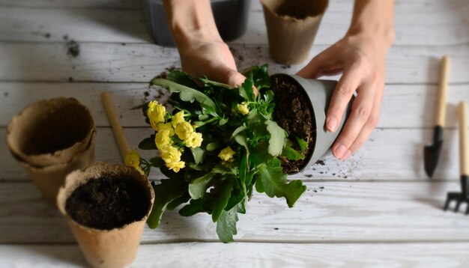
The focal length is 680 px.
How far does the garden trowel extend at its longest? I need it in cm. -> 18.4 cm.
The kalanchoe plant — how wide is it in reality? I need it in cm. -> 22.5 cm.
Width of the empty peat pot at (x=52, y=141) please. I need it in cm. -> 11.8 cm.
What's the distance from my viewpoint to the garden trowel? I need it in cm. -> 104.8 cm.
So how far away from us is the gray plant pot at (x=319, y=111) in this picture? I need it in cm. -> 89.0 cm.
